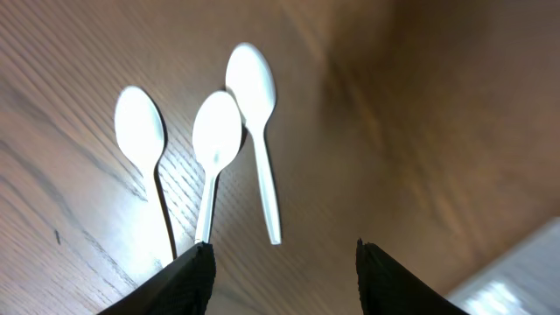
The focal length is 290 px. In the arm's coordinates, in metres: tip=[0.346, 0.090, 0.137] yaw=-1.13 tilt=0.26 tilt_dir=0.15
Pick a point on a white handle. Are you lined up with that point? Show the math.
White handle: pixel (263, 163)
Spot straight below the gripper: (268, 162)
Error right in the picture ≈ -0.004 m
Error up in the picture ≈ -0.001 m
Picture right, in the arm's axes = (cos(yaw), sin(yaw)) = (cos(-1.13), sin(-1.13)) = (0.427, -0.904)
Picture up, in the arm's axes = (-sin(yaw), cos(yaw)) = (0.904, 0.427)
Move = error right × picture right + error up × picture up = -0.004 × (0.427, -0.904) + (-0.001) × (0.904, 0.427) = (-0.003, 0.003) m
Goal = tip + move = (0.346, 0.090) + (-0.003, 0.003) = (0.343, 0.093) m
Distance to move = √((-0.003)² + 0.003²) = 0.004 m
Lined up (within 0.02 m)? 0.004 < 0.02, so yes
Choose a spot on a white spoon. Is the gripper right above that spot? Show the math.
White spoon: pixel (138, 125)
Spot straight below the gripper: (268, 162)
Error right in the picture ≈ -0.102 m
Error up in the picture ≈ 0.030 m
Picture right, in the arm's axes = (cos(yaw), sin(yaw)) = (cos(-1.13), sin(-1.13)) = (0.427, -0.904)
Picture up, in the arm's axes = (-sin(yaw), cos(yaw)) = (0.904, 0.427)
Move = error right × picture right + error up × picture up = -0.102 × (0.427, -0.904) + 0.030 × (0.904, 0.427) = (-0.016, 0.105) m
Goal = tip + move = (0.346, 0.090) + (-0.016, 0.105) = (0.330, 0.195) m
Distance to move = √((-0.016)² + 0.105²) = 0.106 m
Lined up (within 0.02 m)? 0.106 ≥ 0.02, so no
